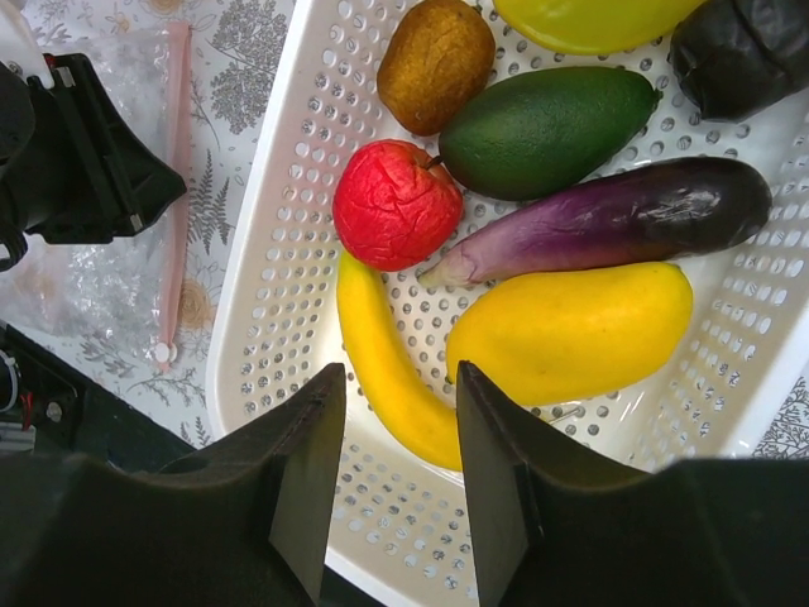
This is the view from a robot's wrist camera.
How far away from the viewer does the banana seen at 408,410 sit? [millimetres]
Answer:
281 millimetres
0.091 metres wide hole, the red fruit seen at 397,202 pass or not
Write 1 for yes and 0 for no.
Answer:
1
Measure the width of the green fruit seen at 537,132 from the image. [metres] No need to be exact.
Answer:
0.05 metres
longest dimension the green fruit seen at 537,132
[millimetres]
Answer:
95 millimetres
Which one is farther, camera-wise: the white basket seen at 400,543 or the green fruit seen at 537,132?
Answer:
The white basket
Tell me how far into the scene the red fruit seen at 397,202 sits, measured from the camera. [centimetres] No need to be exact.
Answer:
24 centimetres
